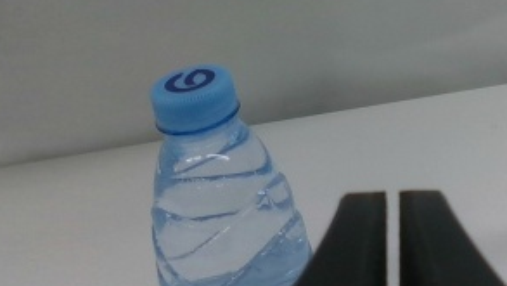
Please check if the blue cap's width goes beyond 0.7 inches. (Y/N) Y.
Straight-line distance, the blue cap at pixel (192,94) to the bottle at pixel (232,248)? About 2.4 inches.
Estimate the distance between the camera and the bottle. About 11.4 inches.
